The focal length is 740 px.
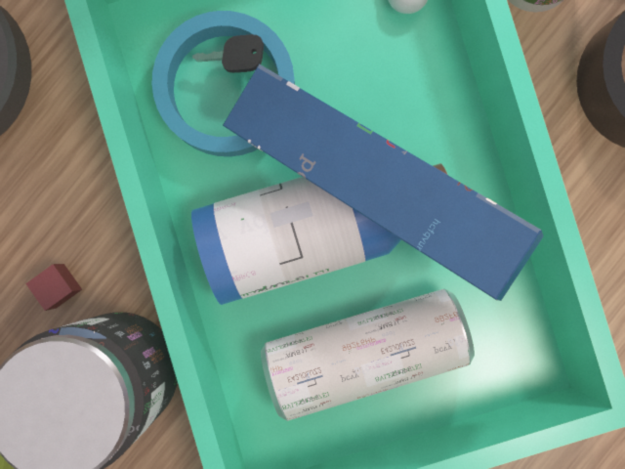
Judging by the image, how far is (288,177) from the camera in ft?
1.710

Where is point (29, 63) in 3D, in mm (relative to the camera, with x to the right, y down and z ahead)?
(-199, -120, 518)

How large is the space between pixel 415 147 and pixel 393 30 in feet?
0.277

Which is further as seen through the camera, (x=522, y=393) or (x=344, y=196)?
(x=522, y=393)

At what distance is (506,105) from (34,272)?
13.54 inches

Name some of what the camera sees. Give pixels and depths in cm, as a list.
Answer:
- jar [83, 392]: 38.7 cm
- bottle [282, 238]: 45.5 cm

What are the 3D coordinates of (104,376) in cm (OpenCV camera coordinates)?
(-11.0, 7.5, 38.8)

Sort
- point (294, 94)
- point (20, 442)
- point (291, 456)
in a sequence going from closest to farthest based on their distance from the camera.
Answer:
1. point (20, 442)
2. point (294, 94)
3. point (291, 456)

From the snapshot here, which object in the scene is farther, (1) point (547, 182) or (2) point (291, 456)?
(2) point (291, 456)

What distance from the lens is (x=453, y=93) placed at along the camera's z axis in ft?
1.715

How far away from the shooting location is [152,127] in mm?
522

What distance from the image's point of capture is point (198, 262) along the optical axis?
0.520 metres

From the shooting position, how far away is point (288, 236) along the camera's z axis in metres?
0.455

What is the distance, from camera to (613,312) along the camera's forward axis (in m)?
0.522

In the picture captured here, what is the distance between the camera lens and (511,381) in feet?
1.699

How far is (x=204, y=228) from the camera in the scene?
45.9 centimetres

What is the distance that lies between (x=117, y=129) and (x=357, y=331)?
0.196 meters

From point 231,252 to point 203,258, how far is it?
0.059ft
